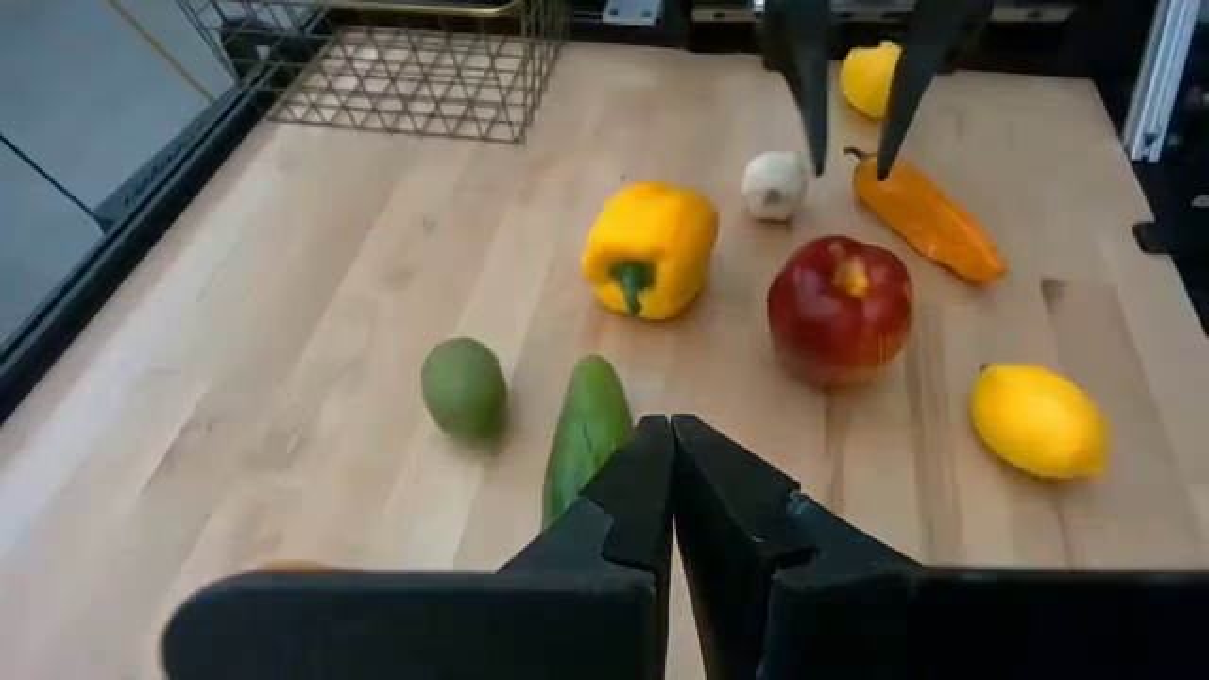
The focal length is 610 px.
true width of the yellow pepper at pixel (652, 237) - 2.9 inches
the red apple at pixel (841, 284) width estimate - 2.8 inches
distance from the cucumber at pixel (594, 431) to the yellow pepper at pixel (652, 237) - 4.6 inches
